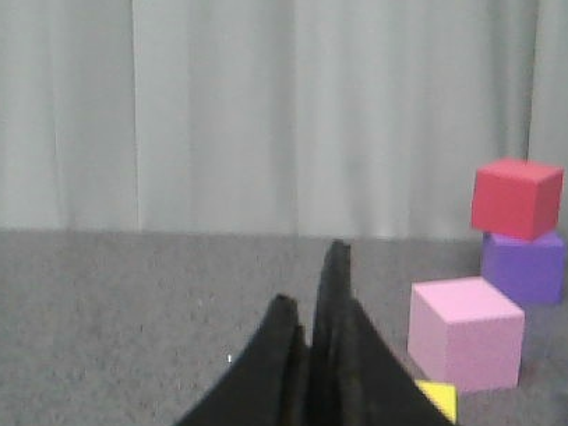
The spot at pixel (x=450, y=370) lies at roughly 0.481 meters from the camera.
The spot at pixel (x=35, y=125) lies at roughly 0.787 meters from the camera.
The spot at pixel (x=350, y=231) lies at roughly 0.798 meters from the camera.
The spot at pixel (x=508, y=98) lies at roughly 0.739 meters from the camera.
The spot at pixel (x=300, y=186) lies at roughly 0.786 meters from the camera.
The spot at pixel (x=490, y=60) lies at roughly 0.723 meters from the camera.
